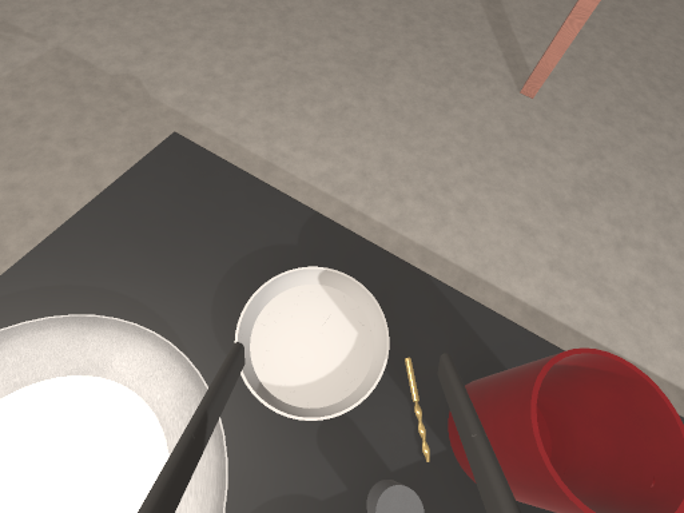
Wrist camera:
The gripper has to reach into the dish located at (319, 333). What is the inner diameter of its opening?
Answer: 4.6in
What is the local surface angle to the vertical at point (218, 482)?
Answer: 60°
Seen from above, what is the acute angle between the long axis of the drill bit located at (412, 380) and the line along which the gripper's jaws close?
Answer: 80°
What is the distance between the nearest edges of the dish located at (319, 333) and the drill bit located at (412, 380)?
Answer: 0.9in
